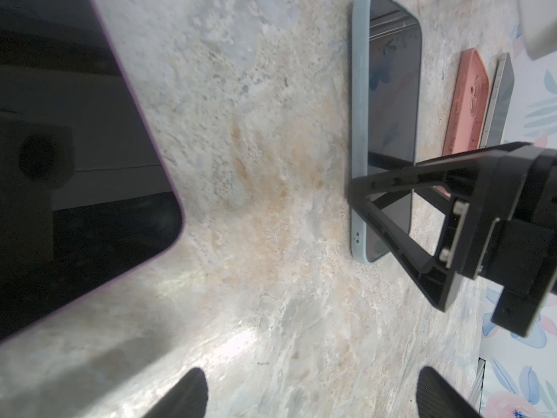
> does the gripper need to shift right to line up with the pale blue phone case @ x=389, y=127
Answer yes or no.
Yes.
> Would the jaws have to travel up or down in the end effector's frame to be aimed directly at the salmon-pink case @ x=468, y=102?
The gripper should go up.
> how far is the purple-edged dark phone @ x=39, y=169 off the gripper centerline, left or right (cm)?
Best guess: 6.7 cm to the left.
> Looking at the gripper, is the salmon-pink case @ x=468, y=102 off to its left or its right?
That's right.
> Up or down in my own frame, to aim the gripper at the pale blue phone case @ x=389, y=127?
It's up.
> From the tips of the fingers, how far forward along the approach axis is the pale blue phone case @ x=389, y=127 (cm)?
The pale blue phone case @ x=389, y=127: 12.3 cm.
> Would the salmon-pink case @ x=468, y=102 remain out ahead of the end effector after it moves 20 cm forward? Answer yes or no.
Yes.
